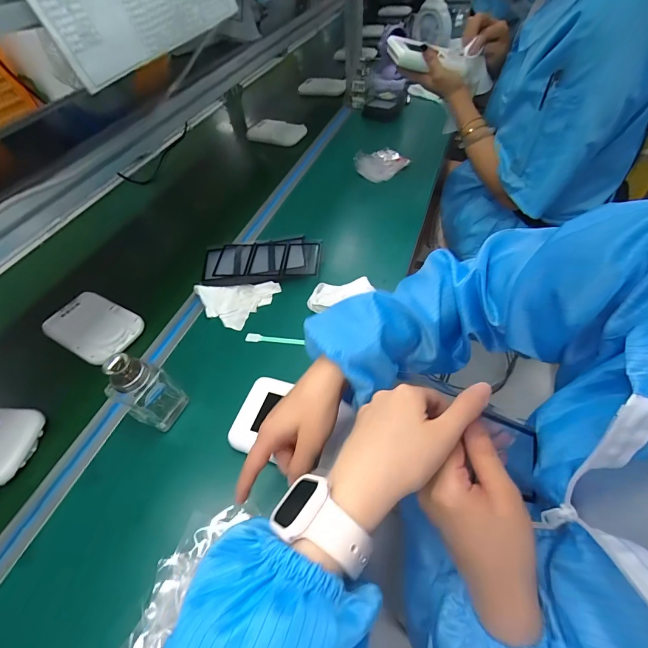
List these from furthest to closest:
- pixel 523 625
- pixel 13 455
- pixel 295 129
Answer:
pixel 295 129 → pixel 13 455 → pixel 523 625

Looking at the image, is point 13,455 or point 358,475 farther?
point 13,455

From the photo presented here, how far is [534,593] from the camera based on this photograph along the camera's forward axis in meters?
0.216

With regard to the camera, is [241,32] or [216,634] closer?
[216,634]

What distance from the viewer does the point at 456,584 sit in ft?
0.883

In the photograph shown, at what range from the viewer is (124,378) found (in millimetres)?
387

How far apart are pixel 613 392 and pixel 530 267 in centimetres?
12.4

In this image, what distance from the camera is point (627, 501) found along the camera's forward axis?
0.684ft

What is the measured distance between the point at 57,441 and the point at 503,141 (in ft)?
2.776

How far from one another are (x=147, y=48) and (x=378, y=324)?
40.5 centimetres

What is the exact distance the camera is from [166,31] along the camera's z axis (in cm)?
40.9

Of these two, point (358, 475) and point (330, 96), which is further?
point (330, 96)

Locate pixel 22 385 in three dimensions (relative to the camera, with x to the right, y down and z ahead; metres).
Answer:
(-0.451, 0.091, 0.515)

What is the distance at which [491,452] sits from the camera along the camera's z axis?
0.814ft

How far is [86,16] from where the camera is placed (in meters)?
0.333

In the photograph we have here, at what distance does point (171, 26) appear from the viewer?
0.416 meters

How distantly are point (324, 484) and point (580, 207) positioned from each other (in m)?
0.769

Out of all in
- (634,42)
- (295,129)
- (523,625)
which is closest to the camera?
(523,625)

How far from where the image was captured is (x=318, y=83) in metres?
1.123

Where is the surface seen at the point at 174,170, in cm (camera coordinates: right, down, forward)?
(-51.1, -52.4, 117.7)

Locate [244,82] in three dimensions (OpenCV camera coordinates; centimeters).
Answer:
(-27.8, -84.7, 121.0)

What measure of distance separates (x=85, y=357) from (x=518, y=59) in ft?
2.840

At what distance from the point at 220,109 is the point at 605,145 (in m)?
1.107
